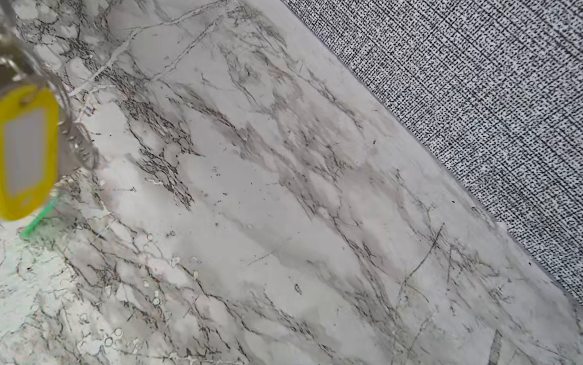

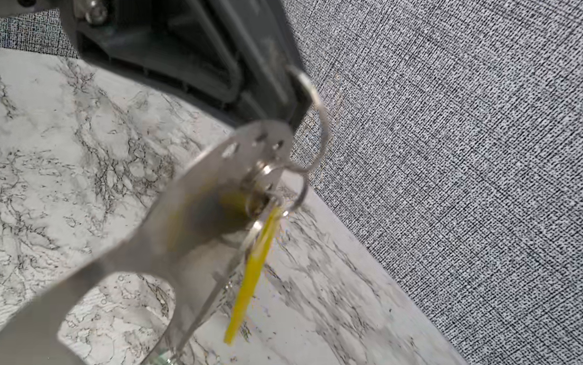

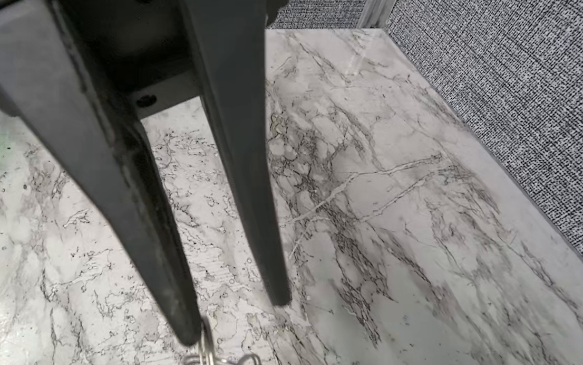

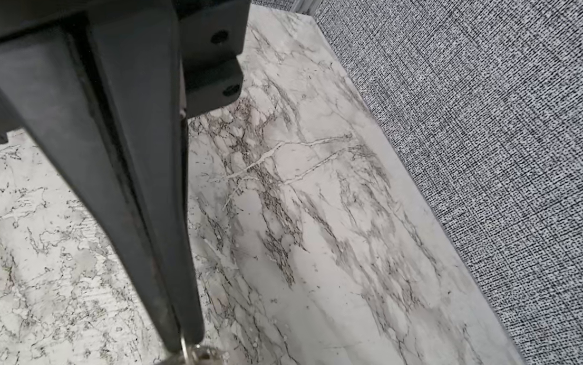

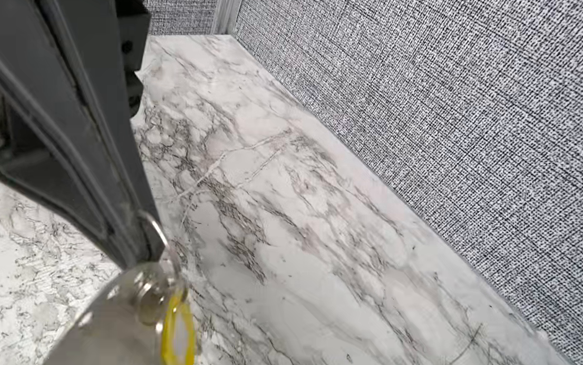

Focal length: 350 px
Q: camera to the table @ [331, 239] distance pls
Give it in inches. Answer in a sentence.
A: The table @ [331, 239] appears at a camera distance of 19.8 inches.
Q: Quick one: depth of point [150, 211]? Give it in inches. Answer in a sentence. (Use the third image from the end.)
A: The range from the camera to point [150, 211] is 3.1 inches.
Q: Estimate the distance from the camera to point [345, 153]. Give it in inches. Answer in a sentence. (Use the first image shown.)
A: The depth of point [345, 153] is 16.8 inches.
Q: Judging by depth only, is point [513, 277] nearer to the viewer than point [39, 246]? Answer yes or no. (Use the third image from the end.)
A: No
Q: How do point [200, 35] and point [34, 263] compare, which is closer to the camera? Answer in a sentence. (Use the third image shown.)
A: Between point [200, 35] and point [34, 263], the one more in the foreground is point [200, 35].
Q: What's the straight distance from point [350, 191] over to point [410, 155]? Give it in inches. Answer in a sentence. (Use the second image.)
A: The straight-line distance between point [350, 191] and point [410, 155] is 4.8 inches.
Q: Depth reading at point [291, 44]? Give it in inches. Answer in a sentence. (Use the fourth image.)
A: The estimated depth of point [291, 44] from the camera is 28.5 inches.
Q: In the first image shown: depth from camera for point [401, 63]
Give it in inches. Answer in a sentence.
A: The range from the camera to point [401, 63] is 20.5 inches.
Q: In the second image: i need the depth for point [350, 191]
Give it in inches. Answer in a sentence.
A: Along the camera's viewing axis, point [350, 191] is 27.7 inches out.
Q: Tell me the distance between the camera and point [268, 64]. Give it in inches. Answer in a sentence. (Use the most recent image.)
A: The image puts point [268, 64] at a depth of 32.3 inches.
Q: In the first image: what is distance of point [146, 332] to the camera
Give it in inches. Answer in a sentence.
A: Looking through the camera, point [146, 332] is about 9.1 inches away.
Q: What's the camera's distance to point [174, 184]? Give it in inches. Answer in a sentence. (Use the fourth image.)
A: The distance from the camera to point [174, 184] comes out to 3.3 inches.
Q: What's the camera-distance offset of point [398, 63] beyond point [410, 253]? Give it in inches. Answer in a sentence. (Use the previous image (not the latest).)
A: The camera's distance to point [398, 63] is greater than its distance to point [410, 253] by 6.9 inches.
